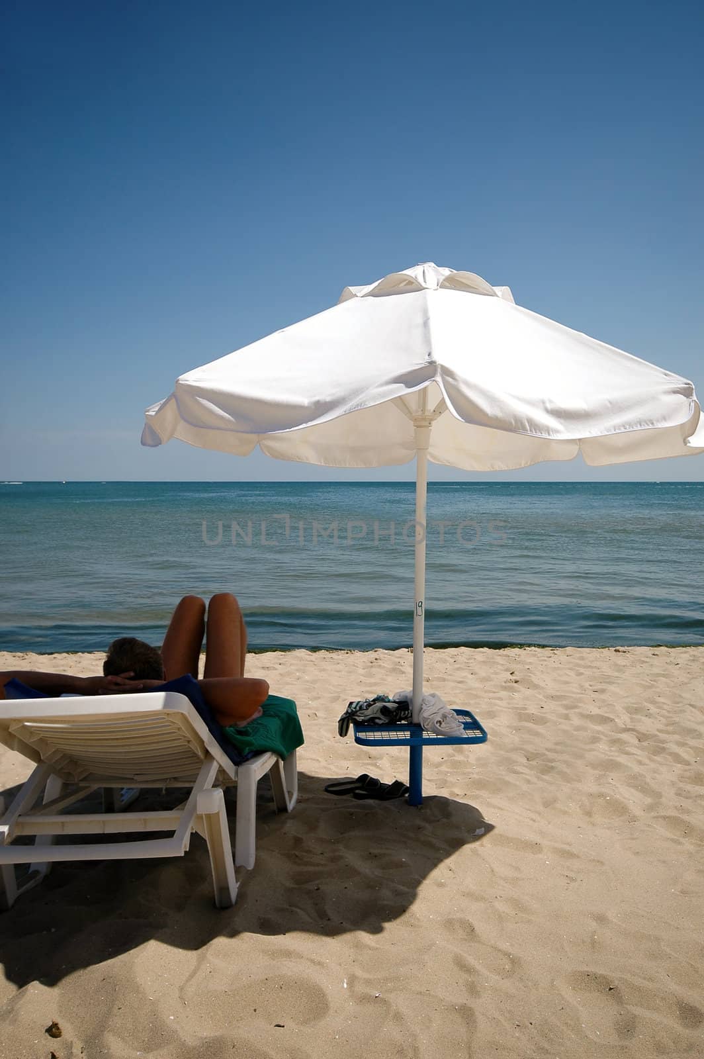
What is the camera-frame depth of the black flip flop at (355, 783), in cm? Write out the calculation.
Opposite edges: (324, 789), (379, 780)
Real size across the line of sight ≈ 29.5 cm
Size in the image = √((379 - 324)² + (789 - 780)²) = 56 px
Focal length ≈ 680 px
Depth = focal length × real size / size in the image = 680 × 29.5 / 56 = 358.2 cm
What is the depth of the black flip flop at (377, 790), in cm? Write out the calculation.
Opposite edges: (356, 787), (408, 789)
Real size across the line of sight ≈ 26.7 cm
Size in the image = √((408 - 356)² + (789 - 787)²) = 52 px
Depth = focal length × real size / size in the image = 680 × 26.7 / 52 = 349.2 cm
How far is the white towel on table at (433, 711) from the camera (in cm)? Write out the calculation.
Opposite edges: (393, 697), (464, 734)
Real size across the line of sight ≈ 37.1 cm
Size in the image = √((464 - 393)² + (734 - 697)²) = 80 px
Depth = focal length × real size / size in the image = 680 × 37.1 / 80 = 315.4 cm
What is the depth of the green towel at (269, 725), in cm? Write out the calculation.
Opposite edges: (234, 748), (295, 703)
Real size across the line of sight ≈ 33.8 cm
Size in the image = √((295 - 234)² + (748 - 703)²) = 76 px
Depth = focal length × real size / size in the image = 680 × 33.8 / 76 = 302.4 cm
